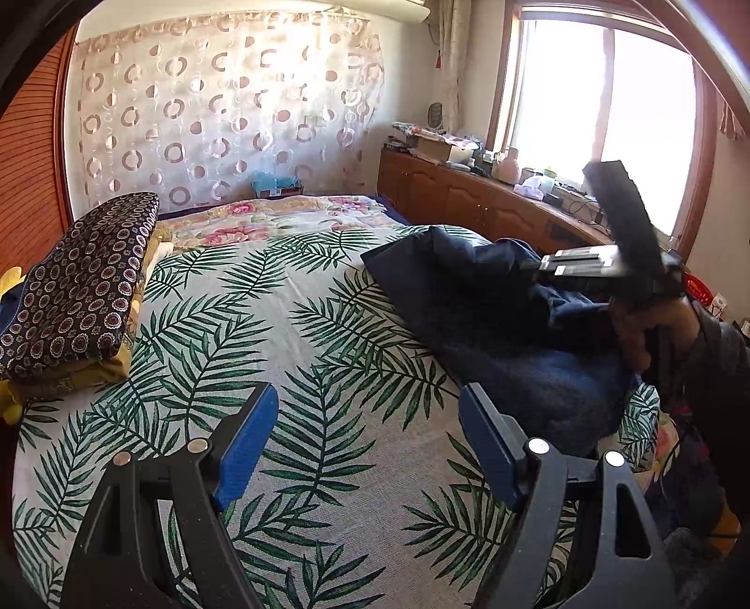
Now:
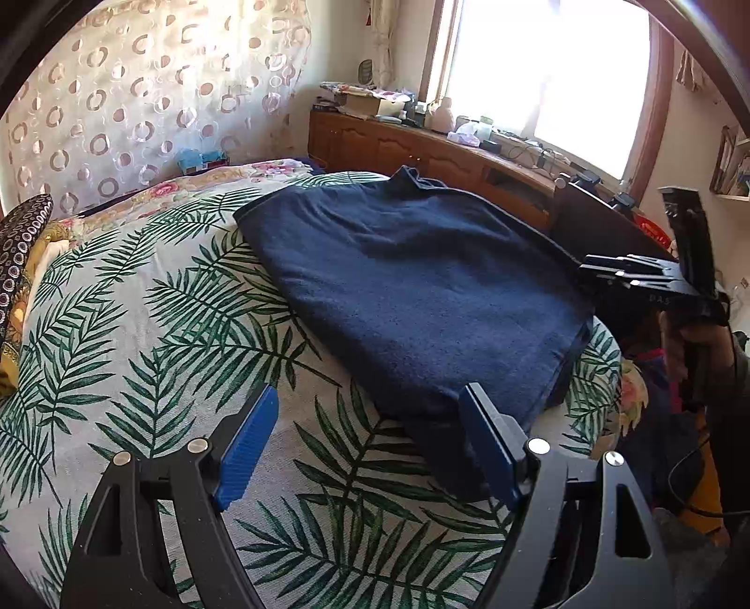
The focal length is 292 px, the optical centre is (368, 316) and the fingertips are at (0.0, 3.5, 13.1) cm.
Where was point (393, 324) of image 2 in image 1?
[503, 363]
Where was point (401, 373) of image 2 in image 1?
[509, 400]
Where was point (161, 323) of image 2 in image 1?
[315, 343]
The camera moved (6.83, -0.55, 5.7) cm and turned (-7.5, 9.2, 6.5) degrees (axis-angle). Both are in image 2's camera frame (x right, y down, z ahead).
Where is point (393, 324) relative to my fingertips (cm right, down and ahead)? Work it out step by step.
Match in image 1: (503, 363)
Lens distortion: too large to triangulate
Estimated depth ≈ 17.3 cm
Right of the camera = (x − centre x) × depth ÷ focal length = (393 − 368) × 17.3 ÷ 292 = 1.5 cm
Down from the camera = (y − centre y) × depth ÷ focal length = (324 − 316) × 17.3 ÷ 292 = 0.5 cm
From the fingertips = (right, down, depth) − fingertips = (1.5, 0.5, 17.3) − (0.0, 3.5, 13.1) = (1.5, -3.0, 4.2) cm
Between the fingers? no
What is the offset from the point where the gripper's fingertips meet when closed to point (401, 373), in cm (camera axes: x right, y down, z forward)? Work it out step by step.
Match in image 1: (509, 400)
Lens distortion: too large to triangulate
Estimated depth ≈ 14.2 cm
Right of the camera = (x − centre x) × depth ÷ focal length = (401 − 368) × 14.2 ÷ 292 = 1.6 cm
Down from the camera = (y − centre y) × depth ÷ focal length = (373 − 316) × 14.2 ÷ 292 = 2.8 cm
From the fingertips = (right, down, depth) − fingertips = (1.6, 2.8, 14.2) − (0.0, 3.5, 13.1) = (1.6, -0.7, 1.1) cm
Between the fingers? maybe
